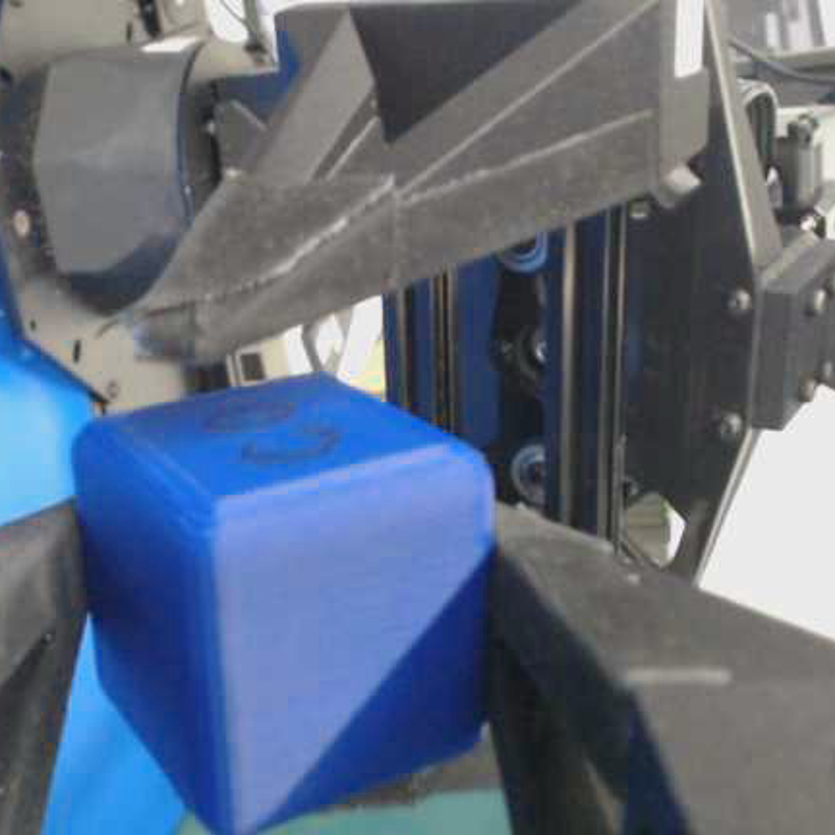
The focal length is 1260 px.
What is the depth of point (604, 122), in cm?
16.1
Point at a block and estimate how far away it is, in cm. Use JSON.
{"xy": [285, 609], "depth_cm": 13.0}
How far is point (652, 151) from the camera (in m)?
0.167
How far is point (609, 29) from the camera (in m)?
0.160
